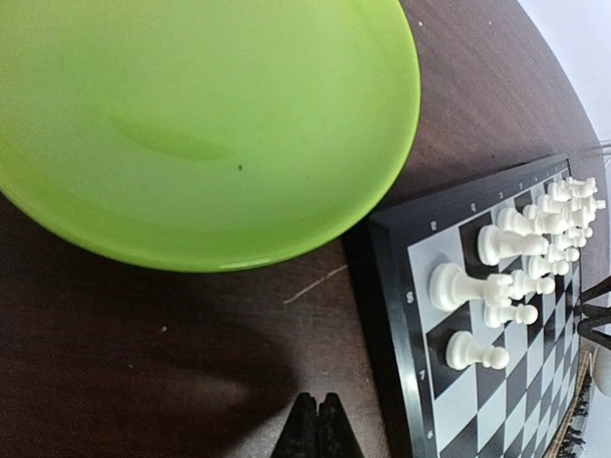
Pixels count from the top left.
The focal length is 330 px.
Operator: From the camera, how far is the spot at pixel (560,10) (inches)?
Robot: 11.1 in
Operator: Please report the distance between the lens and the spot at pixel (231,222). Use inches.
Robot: 3.2 in
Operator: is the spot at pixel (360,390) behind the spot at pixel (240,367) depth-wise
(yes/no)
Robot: Yes
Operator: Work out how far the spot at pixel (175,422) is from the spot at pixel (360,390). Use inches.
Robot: 2.7 in
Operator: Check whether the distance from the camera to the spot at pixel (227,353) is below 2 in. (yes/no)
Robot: No
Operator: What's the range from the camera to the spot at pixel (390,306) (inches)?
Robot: 4.0 in
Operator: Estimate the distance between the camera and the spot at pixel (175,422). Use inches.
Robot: 3.1 in
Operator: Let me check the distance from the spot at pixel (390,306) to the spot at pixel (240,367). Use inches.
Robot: 2.0 in
